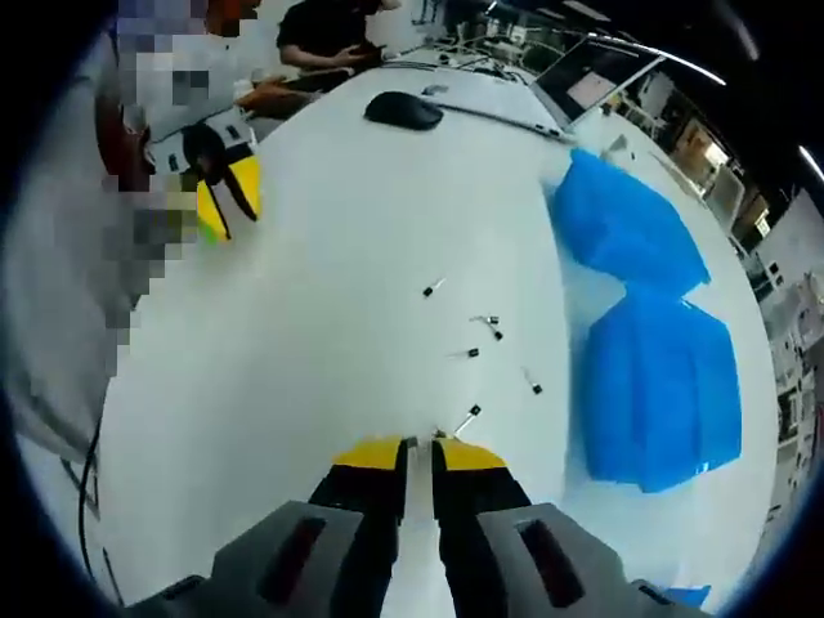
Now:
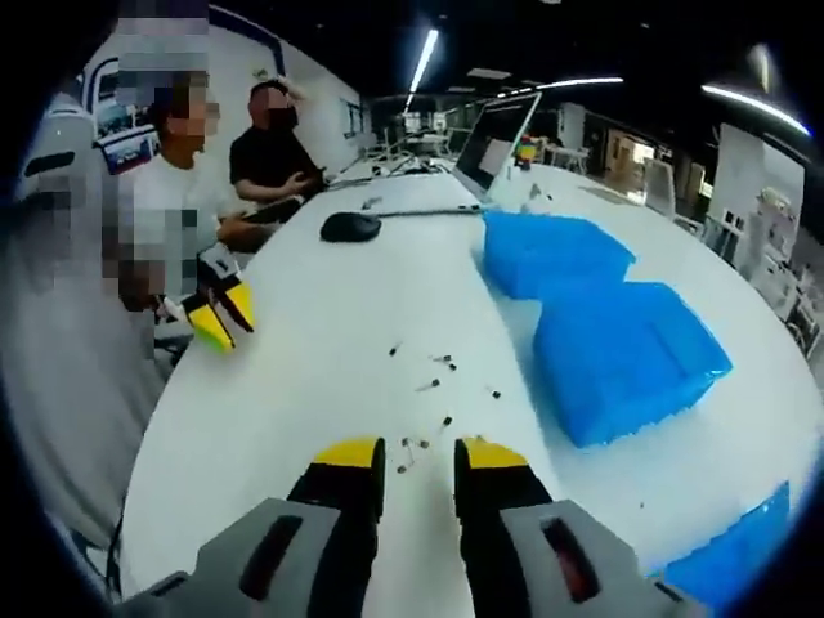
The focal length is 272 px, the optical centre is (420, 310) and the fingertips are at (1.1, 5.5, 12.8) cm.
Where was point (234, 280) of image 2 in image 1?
[245, 151]
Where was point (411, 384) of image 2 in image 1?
[443, 346]
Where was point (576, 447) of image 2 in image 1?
[590, 476]
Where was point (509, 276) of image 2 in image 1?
[584, 235]
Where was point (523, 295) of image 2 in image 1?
[598, 266]
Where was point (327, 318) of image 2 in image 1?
[353, 221]
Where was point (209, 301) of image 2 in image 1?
[206, 178]
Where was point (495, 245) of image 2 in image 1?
[574, 190]
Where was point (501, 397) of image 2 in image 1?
[542, 393]
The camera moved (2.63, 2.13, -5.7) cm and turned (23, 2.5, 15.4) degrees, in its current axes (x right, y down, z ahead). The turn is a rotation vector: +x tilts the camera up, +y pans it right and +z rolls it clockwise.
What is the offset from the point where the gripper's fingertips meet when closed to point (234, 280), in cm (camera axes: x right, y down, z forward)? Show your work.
Same point in image 1: (245, 151)
Lens distortion: too large to triangulate
Depth ≈ 20.9 cm
Right of the camera ≈ -17.2 cm
Down from the camera ≈ -2.9 cm
Offset = (right, down, depth) - fingertips = (-17.2, -2.9, 20.9) - (1.1, 5.5, 12.8) = (-18.3, -8.4, 8.1) cm
Between the fingers? no
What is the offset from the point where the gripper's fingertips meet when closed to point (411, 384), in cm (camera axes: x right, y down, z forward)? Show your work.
Same point in image 1: (443, 346)
Lens distortion: small
With the camera's turn undone = (443, 346) rotated by (-23, -2.5, -15.4) degrees = (460, 461)
Parallax in y = 461 - 384 = 77 px
Pixels from centre = 461 - 310 = 151 px
Depth = (focal length · move down - pixels from centre · move ahead) / parallax = (272 · 2.13 - 151 · (-5.7)) / 77 = (579.36 - (-860.7)) / 77 = 1440.06 / 77 = 18.7 cm
Right of the camera = (x - centre x) · depth / focal length = (411 - 420) · 18.7 / 272 = -0.6 cm
Down from the camera = (y - centre y) · depth / focal length = (384 - 310) · 18.7 / 272 = 5.1 cm
Offset = (right, down, depth) - fingertips = (-0.6, 5.1, 18.7) - (1.1, 5.5, 12.8) = (-1.7, -0.4, 5.9) cm
Between the fingers? no
